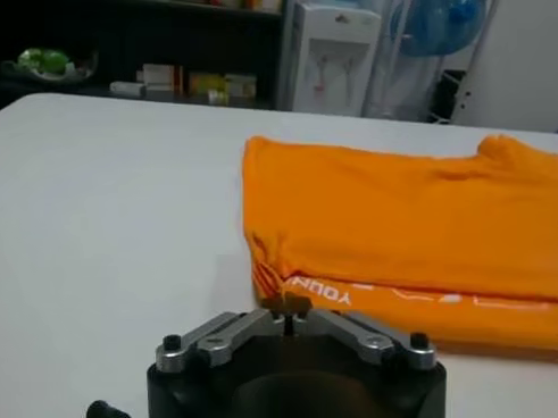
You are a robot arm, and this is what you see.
So how far away from us is the spot at (x=439, y=325) in this picture (centimeters)?
Depth: 24.2 cm.
So how far away from us is the spot at (x=240, y=257) in this picture (centimeters)?
Depth: 28.8 cm.
So how far away from us is the spot at (x=360, y=184) in this picture (centimeters)?
Depth: 40.8 cm.
So how far away from us is the spot at (x=213, y=289) in this picture (centimeters)?
Depth: 25.7 cm.
So how far away from us is the spot at (x=63, y=209) in this picture (centimeters)?
Depth: 31.4 cm.
